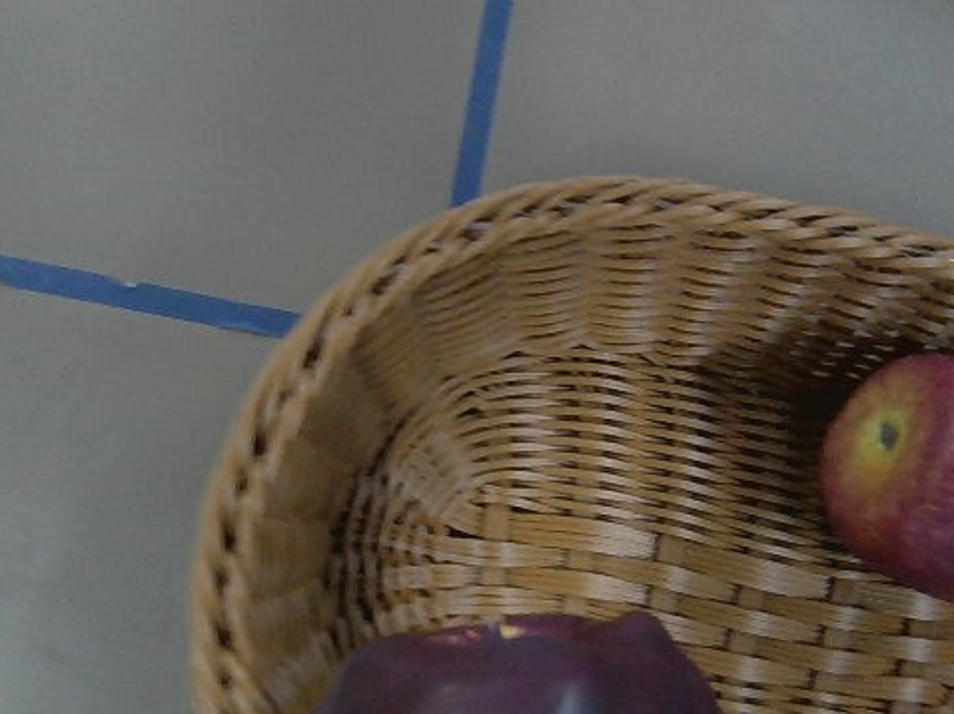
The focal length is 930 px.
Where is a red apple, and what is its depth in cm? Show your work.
Pixel: (945, 447)
Opposite edges: (941, 356), (941, 597)
Span in the image = 597 − 356 = 241 px
Actual span ≈ 7.3 cm
Depth = focal length × actual span / span in the image = 930 × 7.3 / 241 = 28.2 cm
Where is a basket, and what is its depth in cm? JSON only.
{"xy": [563, 399], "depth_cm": 31.9}
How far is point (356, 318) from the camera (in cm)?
25.4
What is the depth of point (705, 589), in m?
0.323
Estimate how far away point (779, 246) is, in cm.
28.0
